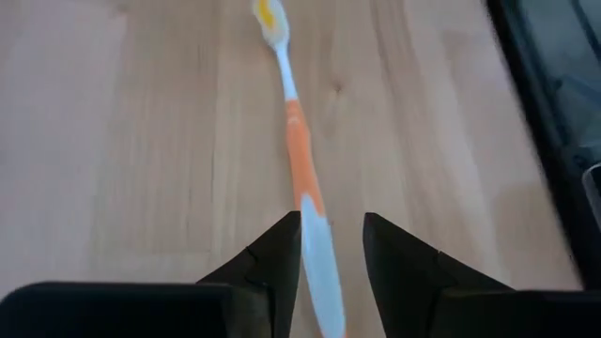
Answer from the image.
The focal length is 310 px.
For the handle at column 315, row 245 versus the surface at column 424, row 278, closer to the camera is the surface at column 424, row 278.
The depth of the surface at column 238, row 262 is 6.7cm.
The camera is separated from the surface at column 206, row 131 by 14.4cm.
The distance between the lens and the surface at column 410, row 241 is 8.0cm.
Looking through the camera, the surface at column 573, row 179 is about 17.0cm away.
The camera depth at the surface at column 366, row 238 is 9.9cm.
The estimated depth of the surface at column 208, row 125 from the camera is 14.6cm.
